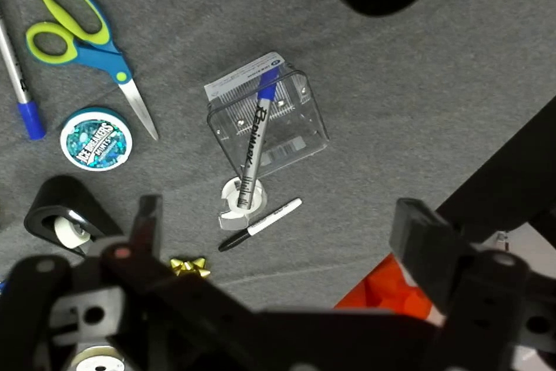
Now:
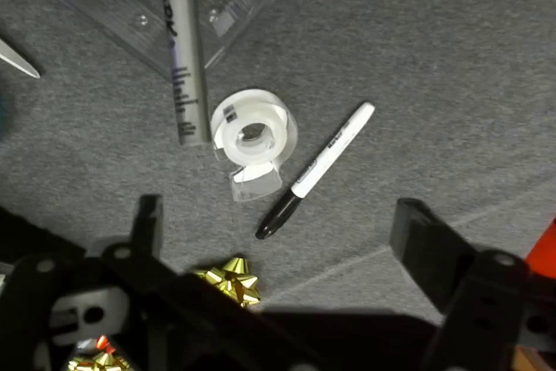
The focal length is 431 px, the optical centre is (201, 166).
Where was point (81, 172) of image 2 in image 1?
[147, 189]
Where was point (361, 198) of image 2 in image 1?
[277, 243]
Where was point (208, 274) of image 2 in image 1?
[184, 264]
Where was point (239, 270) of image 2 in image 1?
[201, 265]
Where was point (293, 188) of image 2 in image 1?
[248, 229]
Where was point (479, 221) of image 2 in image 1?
[328, 271]
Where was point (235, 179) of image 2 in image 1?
[222, 215]
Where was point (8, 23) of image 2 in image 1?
[157, 113]
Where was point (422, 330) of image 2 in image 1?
on the gripper
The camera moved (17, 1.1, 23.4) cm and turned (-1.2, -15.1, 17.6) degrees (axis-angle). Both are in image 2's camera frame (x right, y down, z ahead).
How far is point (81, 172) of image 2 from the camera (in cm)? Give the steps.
In image 1: (147, 189)
Lens distortion: small
Without the rotation = (147, 189) rotated by (1.2, 15.1, -17.6) degrees = (268, 178)
Parallax in x = 268 - 81 = 187 px
Pixels from centre = 268 - 201 = 67 px
Depth = (focal length * move right - pixels from centre * move ahead) / parallax = (431 * 17 - 67 * 23.4) / 187 = (7327 - 1567.8) / 187 = 5759.2 / 187 = 30.8 cm
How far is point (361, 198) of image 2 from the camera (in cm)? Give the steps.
In image 1: (277, 243)
Lens distortion: small
Without the rotation = (277, 243) rotated by (1.2, 15.1, -17.6) degrees = (422, 193)
Parallax in x = 422 - 361 = 61 px
Pixels from centre = 422 - 201 = 221 px
Depth = (focal length * move right - pixels from centre * move ahead) / parallax = (431 * 17 - 221 * 23.4) / 61 = (7327 - 5171.4) / 61 = 2155.6 / 61 = 35.3 cm
